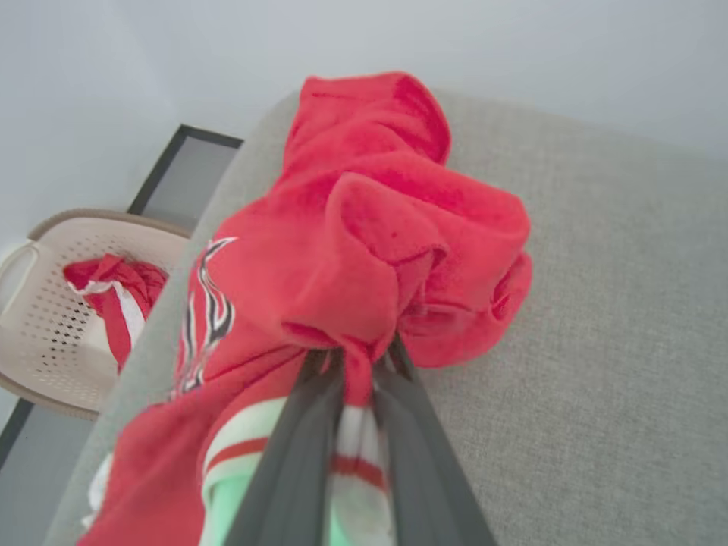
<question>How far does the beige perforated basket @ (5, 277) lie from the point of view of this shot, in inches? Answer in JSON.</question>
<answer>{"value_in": 17.6}</answer>
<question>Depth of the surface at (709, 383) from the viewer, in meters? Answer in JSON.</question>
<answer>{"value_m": 0.191}</answer>
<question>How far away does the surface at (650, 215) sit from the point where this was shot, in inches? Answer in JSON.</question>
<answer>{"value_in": 9.1}</answer>
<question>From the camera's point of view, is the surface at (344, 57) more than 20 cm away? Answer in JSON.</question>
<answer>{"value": true}</answer>
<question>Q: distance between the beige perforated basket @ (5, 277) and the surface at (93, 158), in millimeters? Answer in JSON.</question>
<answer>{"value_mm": 193}</answer>
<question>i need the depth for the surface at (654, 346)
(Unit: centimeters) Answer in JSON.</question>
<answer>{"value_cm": 20.0}</answer>
